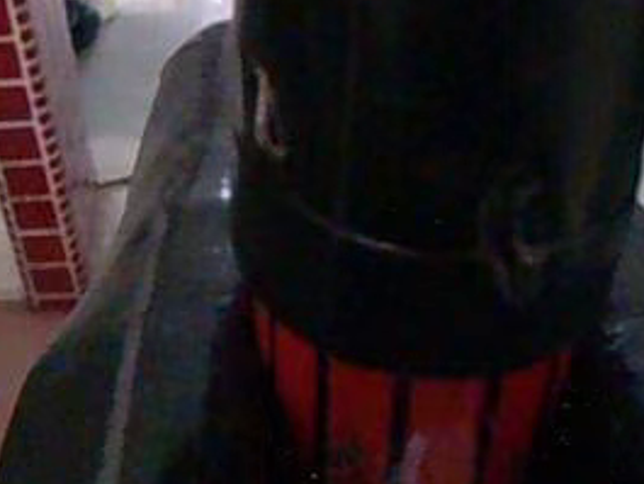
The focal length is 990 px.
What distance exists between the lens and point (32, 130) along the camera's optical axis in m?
0.966

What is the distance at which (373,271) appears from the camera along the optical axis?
0.182 ft

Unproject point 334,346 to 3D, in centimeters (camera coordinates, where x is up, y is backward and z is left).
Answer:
(-0.6, -5.9, -0.1)

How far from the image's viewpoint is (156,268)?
2.69 inches

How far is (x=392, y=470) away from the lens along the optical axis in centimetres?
6.4

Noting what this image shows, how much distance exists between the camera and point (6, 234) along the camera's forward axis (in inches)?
42.57

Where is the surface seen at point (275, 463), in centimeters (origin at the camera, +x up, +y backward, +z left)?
(-1.5, -7.0, 0.3)

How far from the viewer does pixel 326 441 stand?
0.065m

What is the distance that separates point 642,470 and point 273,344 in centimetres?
2.4

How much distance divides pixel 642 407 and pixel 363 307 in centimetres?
2.1

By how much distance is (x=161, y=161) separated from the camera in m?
0.079

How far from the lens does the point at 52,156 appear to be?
99.6 cm

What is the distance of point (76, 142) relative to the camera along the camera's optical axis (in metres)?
1.101

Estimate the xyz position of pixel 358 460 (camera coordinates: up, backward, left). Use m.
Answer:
(-0.013, -0.065, -0.002)
